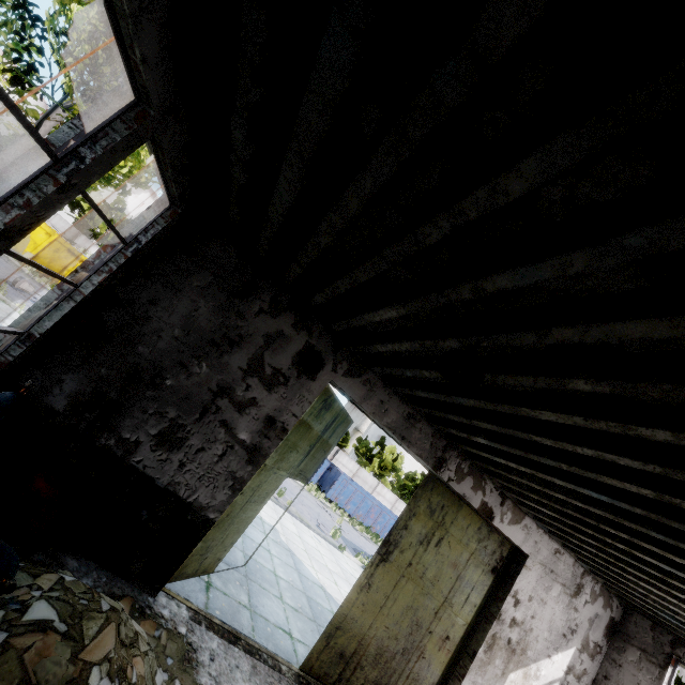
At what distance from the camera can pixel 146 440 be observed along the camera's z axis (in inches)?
187

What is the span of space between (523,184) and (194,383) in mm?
4731

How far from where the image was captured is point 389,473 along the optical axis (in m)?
36.0

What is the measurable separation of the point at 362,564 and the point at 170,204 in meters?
16.5

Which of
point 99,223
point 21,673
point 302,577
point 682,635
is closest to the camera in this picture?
point 21,673

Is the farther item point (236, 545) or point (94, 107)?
point (236, 545)

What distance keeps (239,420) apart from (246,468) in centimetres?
74

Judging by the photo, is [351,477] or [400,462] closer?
[351,477]

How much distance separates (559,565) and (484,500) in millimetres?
2494

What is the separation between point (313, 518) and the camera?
1716 centimetres

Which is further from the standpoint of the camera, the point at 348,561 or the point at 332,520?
the point at 332,520

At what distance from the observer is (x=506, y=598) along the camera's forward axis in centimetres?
670

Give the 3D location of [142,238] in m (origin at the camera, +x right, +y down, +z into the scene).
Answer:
(-2.60, -1.36, 4.46)

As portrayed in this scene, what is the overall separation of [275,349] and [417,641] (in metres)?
6.02

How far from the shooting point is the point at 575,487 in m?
4.14

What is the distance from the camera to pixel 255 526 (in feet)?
33.9

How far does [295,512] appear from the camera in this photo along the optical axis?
15.7 meters

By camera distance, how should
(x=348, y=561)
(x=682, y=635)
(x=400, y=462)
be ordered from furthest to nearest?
(x=400, y=462) > (x=348, y=561) > (x=682, y=635)

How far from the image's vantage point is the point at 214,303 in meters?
5.14

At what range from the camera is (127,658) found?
3051 mm

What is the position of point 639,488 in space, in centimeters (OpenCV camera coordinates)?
(273, 134, 314)

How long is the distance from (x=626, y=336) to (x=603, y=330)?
11 centimetres

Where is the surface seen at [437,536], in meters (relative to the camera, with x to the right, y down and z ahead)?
(1.82, 3.72, 6.57)
